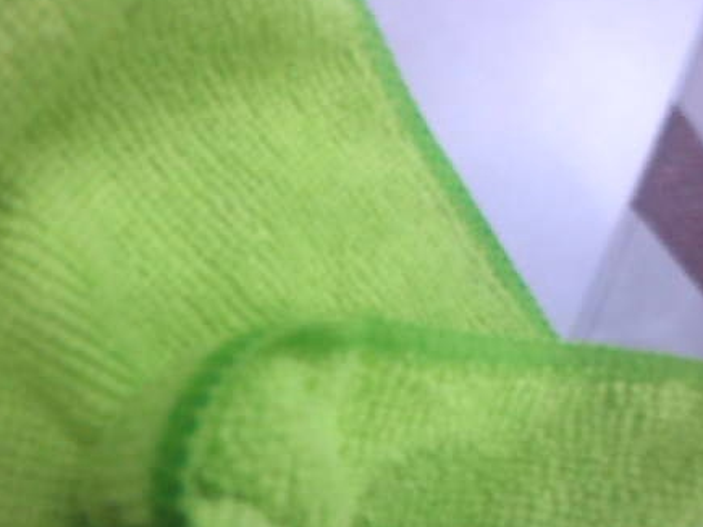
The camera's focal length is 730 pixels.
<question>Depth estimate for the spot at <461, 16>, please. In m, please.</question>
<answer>0.142m.</answer>
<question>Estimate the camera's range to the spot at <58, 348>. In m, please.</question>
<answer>0.083m.</answer>
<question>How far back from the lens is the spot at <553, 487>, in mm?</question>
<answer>96mm.</answer>
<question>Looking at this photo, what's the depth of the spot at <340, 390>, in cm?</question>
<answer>9.1cm.</answer>
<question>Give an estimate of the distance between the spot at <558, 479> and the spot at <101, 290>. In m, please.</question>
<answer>0.063m.</answer>
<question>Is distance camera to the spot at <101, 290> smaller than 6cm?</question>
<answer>No.</answer>
